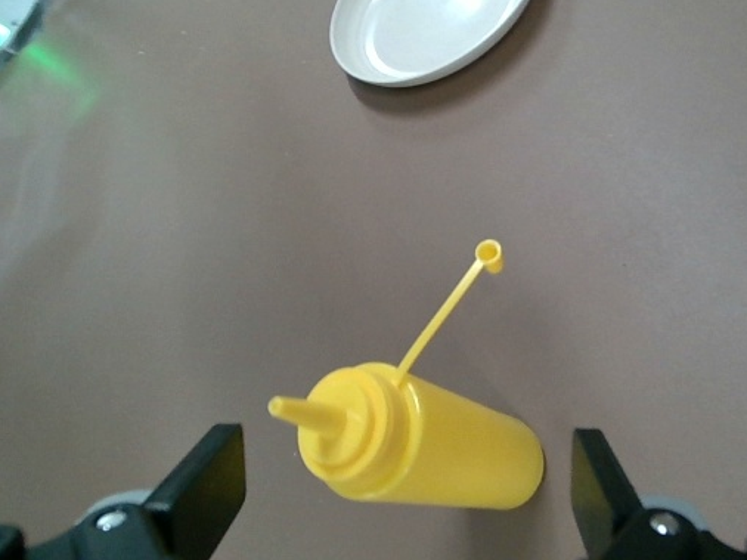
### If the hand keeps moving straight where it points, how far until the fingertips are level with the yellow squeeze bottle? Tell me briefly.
Roughly 2.0 cm.

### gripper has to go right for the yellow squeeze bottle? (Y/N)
N

